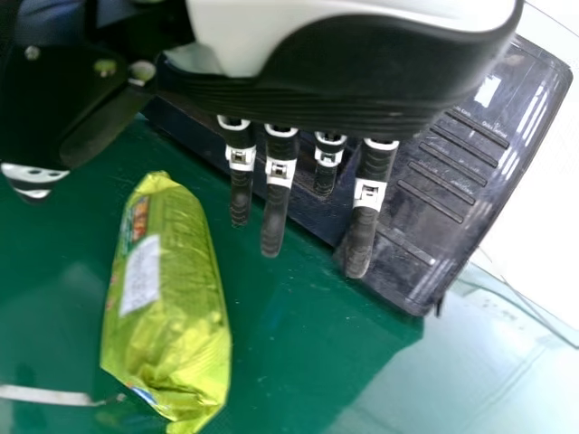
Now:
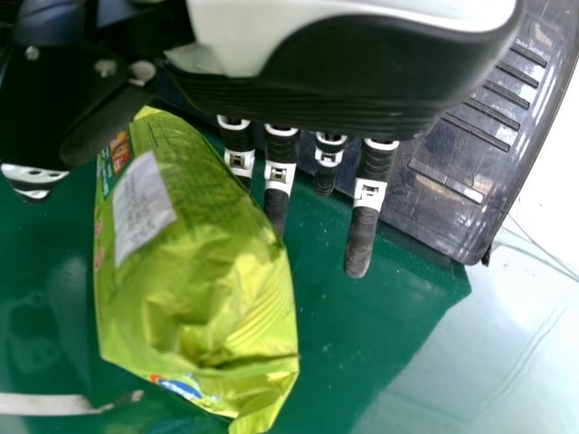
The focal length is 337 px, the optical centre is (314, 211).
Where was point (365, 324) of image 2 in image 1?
[300, 363]
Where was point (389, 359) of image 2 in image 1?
[311, 393]
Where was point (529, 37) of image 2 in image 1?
[495, 118]
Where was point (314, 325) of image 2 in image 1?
[256, 361]
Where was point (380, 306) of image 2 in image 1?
[319, 350]
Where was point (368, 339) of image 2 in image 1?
[299, 376]
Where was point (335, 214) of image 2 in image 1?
[306, 260]
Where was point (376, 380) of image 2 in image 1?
[295, 408]
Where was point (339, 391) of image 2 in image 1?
[262, 411]
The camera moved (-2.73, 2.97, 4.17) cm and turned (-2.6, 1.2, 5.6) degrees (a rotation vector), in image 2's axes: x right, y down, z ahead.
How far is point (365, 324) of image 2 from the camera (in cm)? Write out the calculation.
Same point in image 1: (300, 363)
Lens distortion: too large to triangulate
Estimated depth ~ 15.0 cm
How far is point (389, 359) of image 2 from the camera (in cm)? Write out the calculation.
Same point in image 1: (311, 393)
Lens distortion: too large to triangulate
Estimated depth ~ 13.2 cm
